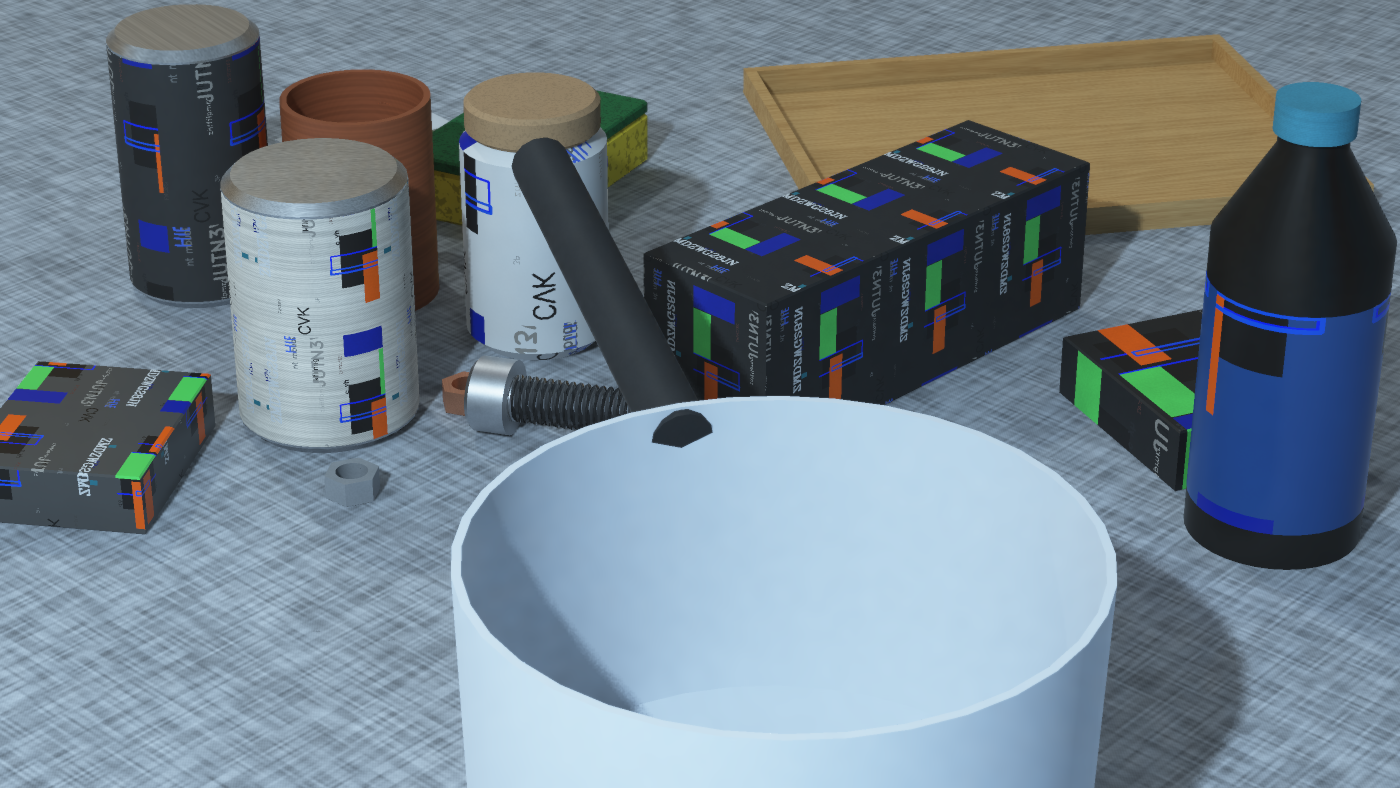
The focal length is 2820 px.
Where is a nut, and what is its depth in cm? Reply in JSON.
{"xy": [352, 482], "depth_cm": 109.9}
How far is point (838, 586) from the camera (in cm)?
96.4
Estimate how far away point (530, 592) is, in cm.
91.8
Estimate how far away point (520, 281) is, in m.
1.191
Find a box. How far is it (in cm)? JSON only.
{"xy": [99, 444], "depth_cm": 109.4}
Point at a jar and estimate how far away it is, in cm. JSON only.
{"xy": [502, 223], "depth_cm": 118.1}
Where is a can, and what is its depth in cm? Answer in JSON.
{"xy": [182, 141], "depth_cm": 121.8}
